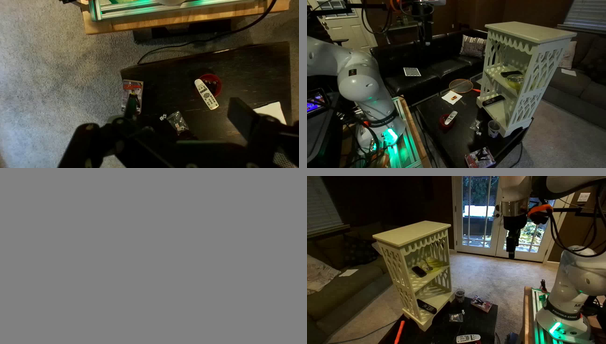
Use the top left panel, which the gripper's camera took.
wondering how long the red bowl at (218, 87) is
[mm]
106
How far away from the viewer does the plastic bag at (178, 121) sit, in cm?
92.0
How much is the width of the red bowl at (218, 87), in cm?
6.7
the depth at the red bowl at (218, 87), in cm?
79.2
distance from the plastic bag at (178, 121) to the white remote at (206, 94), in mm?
234
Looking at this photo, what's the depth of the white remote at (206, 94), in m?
0.781
